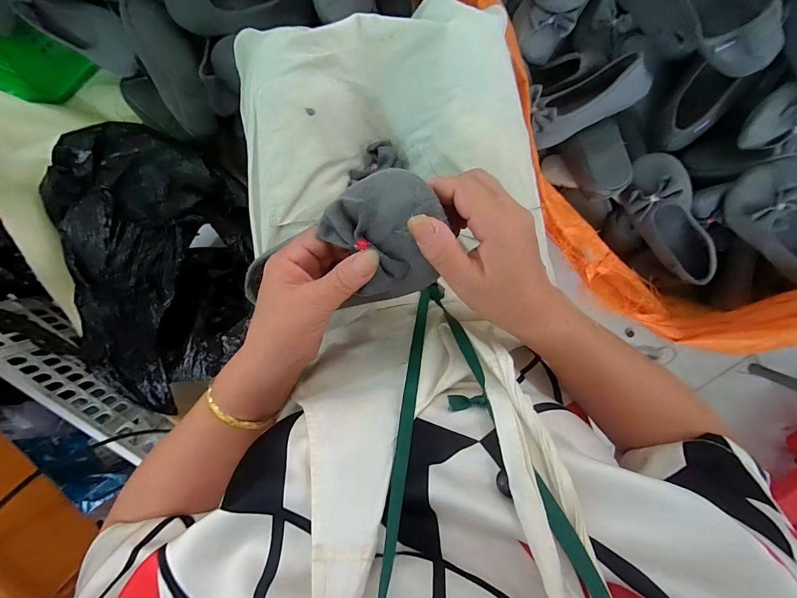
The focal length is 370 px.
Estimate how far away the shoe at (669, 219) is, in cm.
62.0
